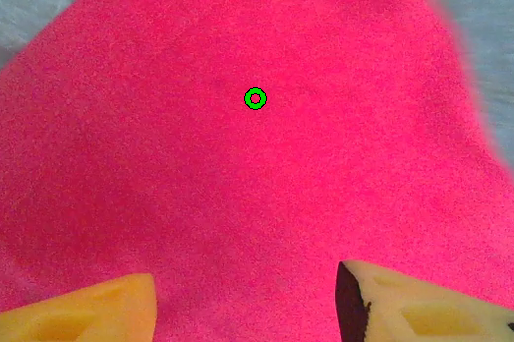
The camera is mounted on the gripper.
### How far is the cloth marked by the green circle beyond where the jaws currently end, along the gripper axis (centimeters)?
4.3

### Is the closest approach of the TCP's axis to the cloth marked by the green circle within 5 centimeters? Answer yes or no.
yes

